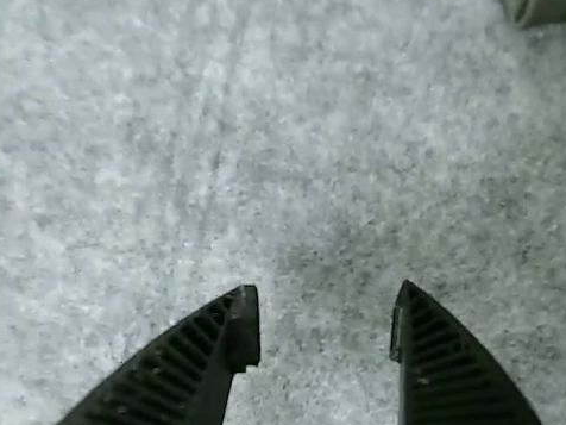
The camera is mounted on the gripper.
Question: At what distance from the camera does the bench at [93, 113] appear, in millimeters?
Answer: 137 millimeters.

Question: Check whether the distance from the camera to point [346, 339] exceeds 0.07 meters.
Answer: Yes.

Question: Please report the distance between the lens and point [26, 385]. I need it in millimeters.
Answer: 153 millimeters.

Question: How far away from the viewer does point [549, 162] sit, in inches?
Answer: 4.9 inches.

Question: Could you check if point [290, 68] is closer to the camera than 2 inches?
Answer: No.

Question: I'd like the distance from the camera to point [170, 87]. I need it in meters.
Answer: 0.133 meters.

